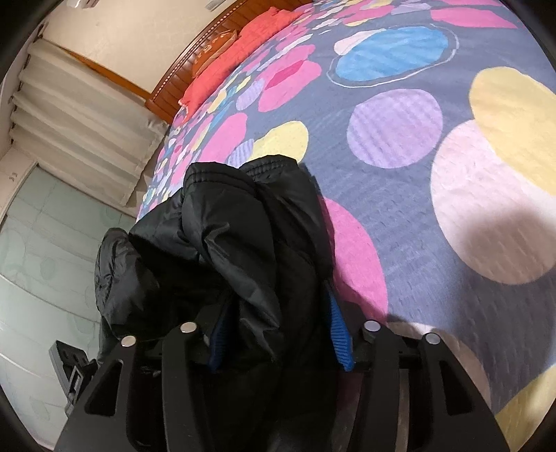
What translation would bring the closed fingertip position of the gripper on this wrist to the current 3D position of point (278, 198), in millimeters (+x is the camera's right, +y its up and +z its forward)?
(-1, 58, 3)

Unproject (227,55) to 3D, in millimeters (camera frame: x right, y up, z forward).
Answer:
(-291, 990, 857)

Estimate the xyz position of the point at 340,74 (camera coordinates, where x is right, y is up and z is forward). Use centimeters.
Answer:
(7.1, 18.3, 18.9)

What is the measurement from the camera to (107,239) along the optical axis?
0.155 metres

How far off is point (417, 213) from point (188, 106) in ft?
5.187

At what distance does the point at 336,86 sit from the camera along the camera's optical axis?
0.185 metres

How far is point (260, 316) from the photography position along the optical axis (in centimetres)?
8.9

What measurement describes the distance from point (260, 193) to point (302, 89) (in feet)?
0.653

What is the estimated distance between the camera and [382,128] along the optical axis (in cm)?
12.8

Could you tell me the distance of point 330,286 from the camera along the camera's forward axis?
0.104m

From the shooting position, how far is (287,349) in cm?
8.7

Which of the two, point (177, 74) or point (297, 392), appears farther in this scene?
point (177, 74)

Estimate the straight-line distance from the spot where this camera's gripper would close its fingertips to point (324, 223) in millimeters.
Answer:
50

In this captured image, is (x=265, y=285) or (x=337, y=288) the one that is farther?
(x=337, y=288)

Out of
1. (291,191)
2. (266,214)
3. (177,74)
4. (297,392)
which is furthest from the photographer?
(177,74)

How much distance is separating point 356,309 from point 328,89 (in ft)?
0.726

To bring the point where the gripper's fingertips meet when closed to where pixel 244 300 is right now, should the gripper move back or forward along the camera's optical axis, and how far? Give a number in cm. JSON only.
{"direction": "back", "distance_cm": 3.6}

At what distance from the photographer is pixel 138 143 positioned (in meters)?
1.538

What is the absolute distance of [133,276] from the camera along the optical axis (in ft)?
0.361

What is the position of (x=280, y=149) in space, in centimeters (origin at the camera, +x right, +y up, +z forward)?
(0.1, 8.6, 20.9)

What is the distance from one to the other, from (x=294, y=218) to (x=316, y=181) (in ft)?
0.157

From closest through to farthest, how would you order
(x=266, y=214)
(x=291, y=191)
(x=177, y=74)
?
1. (x=266, y=214)
2. (x=291, y=191)
3. (x=177, y=74)

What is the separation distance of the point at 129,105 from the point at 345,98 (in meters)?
1.927

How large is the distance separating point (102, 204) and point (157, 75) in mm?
1675

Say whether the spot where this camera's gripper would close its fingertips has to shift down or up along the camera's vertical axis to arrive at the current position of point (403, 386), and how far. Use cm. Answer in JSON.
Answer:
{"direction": "down", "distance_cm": 3.4}

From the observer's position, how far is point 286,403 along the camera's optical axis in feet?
0.255

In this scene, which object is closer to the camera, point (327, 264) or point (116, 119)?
point (327, 264)
